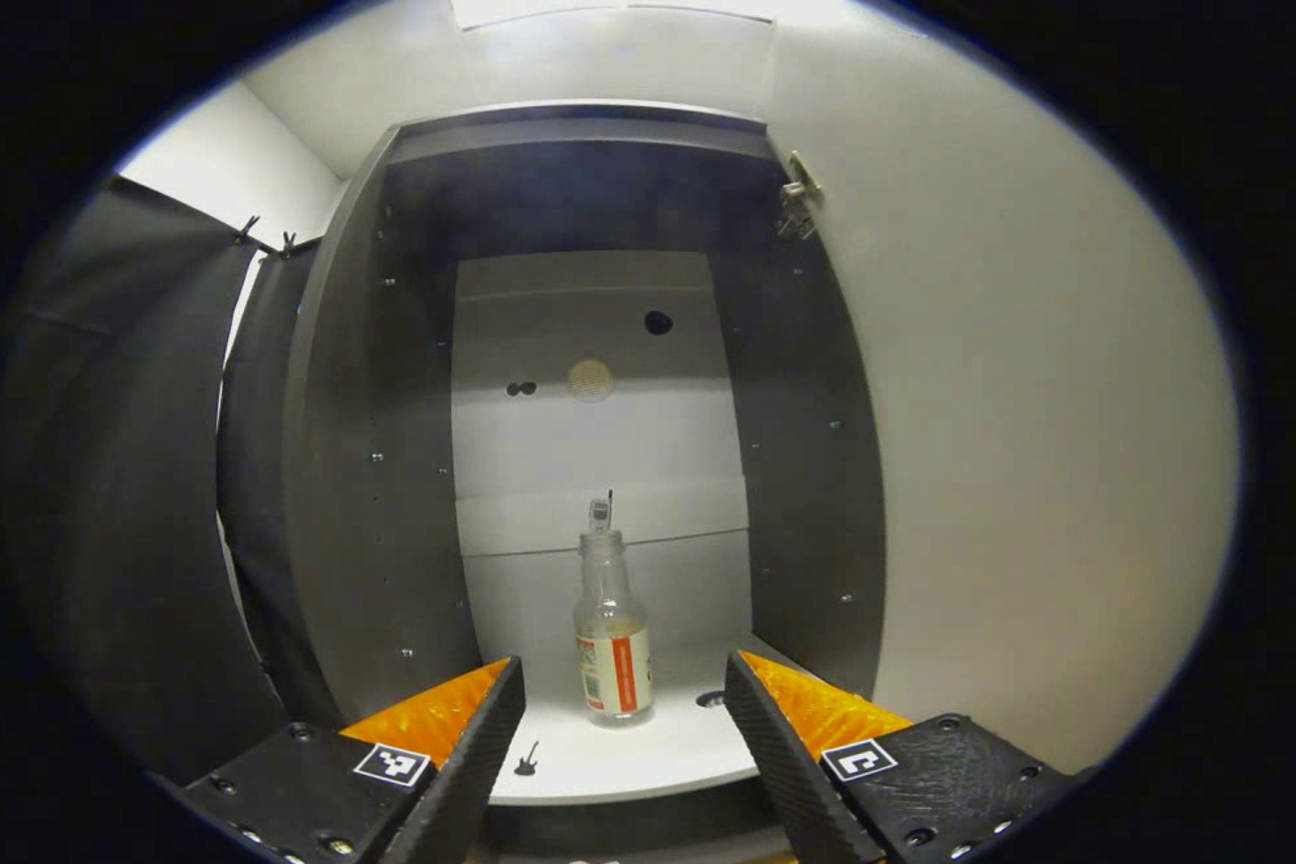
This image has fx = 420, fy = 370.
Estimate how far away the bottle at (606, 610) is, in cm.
36.5
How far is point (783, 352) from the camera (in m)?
0.417
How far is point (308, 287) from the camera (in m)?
0.177
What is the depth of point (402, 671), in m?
0.252
